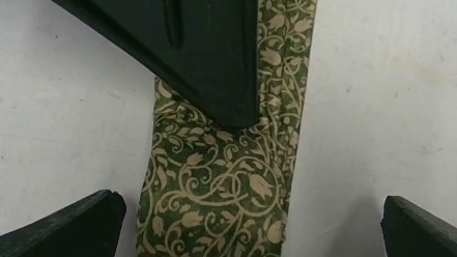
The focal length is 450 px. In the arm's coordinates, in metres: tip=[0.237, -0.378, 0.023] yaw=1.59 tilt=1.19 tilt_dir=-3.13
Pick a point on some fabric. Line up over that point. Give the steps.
Fabric: pixel (217, 188)
Spot straight below the gripper: (249, 203)
Offset right in the image ~ -0.009 m
Offset up in the image ~ 0.000 m
Image right, in the arm's axes = (cos(yaw), sin(yaw)) = (cos(1.59), sin(1.59)) = (-0.019, 1.000)
Image up, in the arm's axes = (-sin(yaw), cos(yaw)) = (-1.000, -0.019)
Move = offset right * image right + offset up * image up = -0.009 * (-0.019, 1.000) + 0.000 * (-1.000, -0.019) = (0.000, -0.009) m
Target = tip + move = (0.237, -0.378) + (0.000, -0.009) = (0.237, -0.387) m
Length of the move = sqrt(0.000**2 + (-0.009)**2) = 0.009 m
Already lined up (within 0.02 m)? 0.009 < 0.02, so yes
